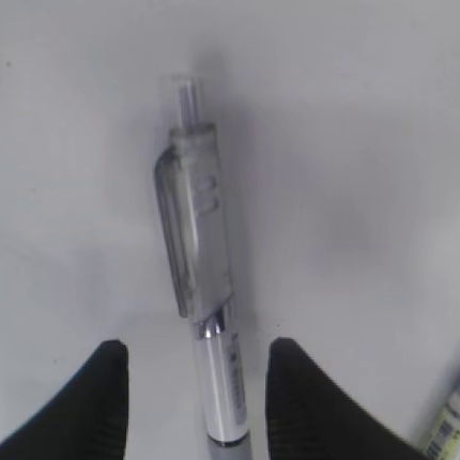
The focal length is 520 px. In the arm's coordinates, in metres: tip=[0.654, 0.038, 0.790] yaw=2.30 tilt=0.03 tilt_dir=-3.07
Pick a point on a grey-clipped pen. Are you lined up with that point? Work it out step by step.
Grey-clipped pen: pixel (209, 310)
Where the gripper would land: (195, 346)
Gap right in the image ≈ 0.002 m
Gap up in the image ≈ 0.010 m
Image right, in the arm's axes = (cos(yaw), sin(yaw)) = (cos(2.30), sin(2.30)) = (-0.666, 0.746)
Image up, in the arm's axes = (-sin(yaw), cos(yaw)) = (-0.746, -0.666)
Move = gap right × image right + gap up × image up = 0.002 × (-0.666, 0.746) + 0.010 × (-0.746, -0.666) = (-0.009, -0.005) m
New position = tip + move = (0.654, 0.038) + (-0.009, -0.005) = (0.645, 0.033) m
Length of the move = √((-0.009)² + (-0.005)²) = 0.010 m
Lined up (within 0.02 m)? 0.010 < 0.02, so yes
